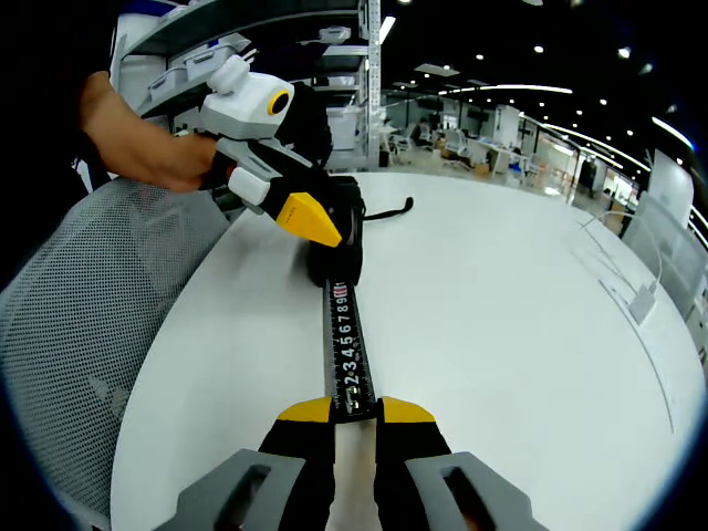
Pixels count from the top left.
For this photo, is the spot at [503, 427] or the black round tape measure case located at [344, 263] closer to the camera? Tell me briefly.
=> The spot at [503, 427] sits closer.
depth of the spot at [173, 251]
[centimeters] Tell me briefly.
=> Its depth is about 22.5 centimeters.
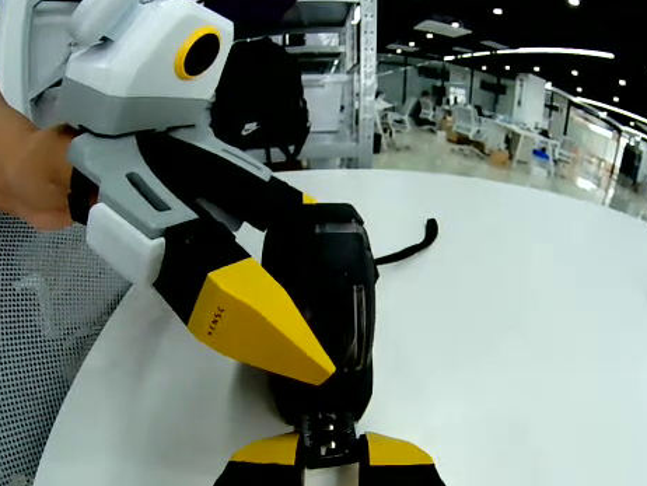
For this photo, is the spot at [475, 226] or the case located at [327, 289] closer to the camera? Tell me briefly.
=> The case located at [327, 289] sits closer.
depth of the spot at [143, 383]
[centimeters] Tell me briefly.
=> Its depth is about 14.2 centimeters.
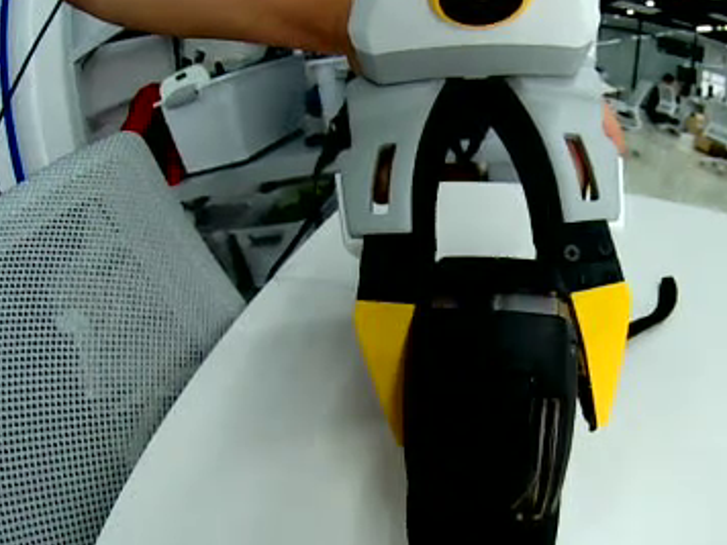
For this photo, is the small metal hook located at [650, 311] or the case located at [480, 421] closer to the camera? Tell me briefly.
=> The case sits closer.
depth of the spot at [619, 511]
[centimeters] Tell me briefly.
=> Its depth is about 12.0 centimeters.
